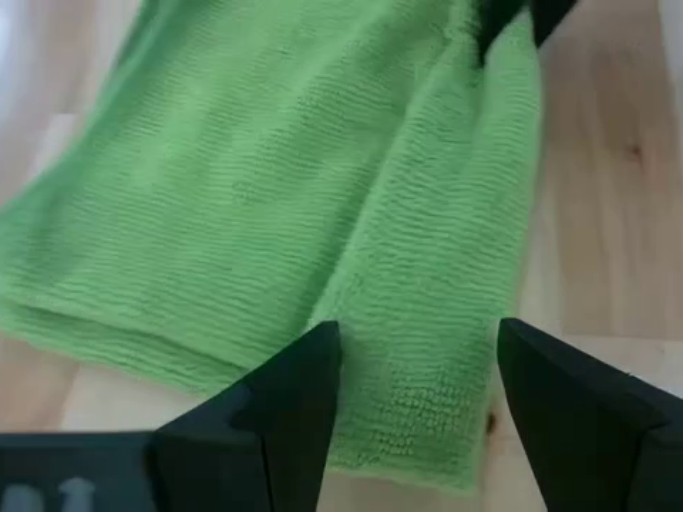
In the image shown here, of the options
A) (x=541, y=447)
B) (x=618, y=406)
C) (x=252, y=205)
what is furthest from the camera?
(x=252, y=205)

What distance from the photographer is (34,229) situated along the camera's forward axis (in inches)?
5.75

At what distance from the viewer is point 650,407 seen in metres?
0.060

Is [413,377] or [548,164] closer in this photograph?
[413,377]

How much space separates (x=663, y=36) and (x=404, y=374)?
16.3 cm

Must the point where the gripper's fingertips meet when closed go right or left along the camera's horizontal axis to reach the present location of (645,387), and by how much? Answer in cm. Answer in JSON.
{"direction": "right", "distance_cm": 2.9}

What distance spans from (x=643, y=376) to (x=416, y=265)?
72 mm

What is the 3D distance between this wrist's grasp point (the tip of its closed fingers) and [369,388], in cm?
1.8

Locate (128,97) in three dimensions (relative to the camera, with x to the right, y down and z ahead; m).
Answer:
(-0.074, -0.055, 0.166)

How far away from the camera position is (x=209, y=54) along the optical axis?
0.554 ft

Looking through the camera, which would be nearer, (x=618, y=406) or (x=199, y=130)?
(x=618, y=406)

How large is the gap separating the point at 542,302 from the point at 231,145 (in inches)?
4.33

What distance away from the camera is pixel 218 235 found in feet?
0.463

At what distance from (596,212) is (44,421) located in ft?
0.597

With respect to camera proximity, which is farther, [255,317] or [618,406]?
[255,317]

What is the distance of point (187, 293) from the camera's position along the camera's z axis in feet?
0.436

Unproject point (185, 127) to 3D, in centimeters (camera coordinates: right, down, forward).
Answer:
(-5.2, -4.3, 15.9)

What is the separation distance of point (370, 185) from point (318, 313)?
4.4 cm

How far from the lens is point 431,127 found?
0.139 m

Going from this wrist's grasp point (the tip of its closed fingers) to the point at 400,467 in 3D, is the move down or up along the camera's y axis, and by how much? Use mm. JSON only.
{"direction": "down", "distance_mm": 32}

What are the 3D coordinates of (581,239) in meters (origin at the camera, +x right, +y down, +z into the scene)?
(0.076, -0.005, 0.141)

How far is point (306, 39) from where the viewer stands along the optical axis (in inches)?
6.35

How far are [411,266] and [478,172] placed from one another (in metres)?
0.037

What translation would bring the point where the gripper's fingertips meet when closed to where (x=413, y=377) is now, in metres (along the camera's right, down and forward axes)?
(0.001, 0.011, 0.007)

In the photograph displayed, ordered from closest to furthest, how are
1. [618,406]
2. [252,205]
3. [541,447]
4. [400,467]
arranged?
[618,406]
[541,447]
[400,467]
[252,205]

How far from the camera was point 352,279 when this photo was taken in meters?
0.123

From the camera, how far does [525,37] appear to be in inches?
5.96
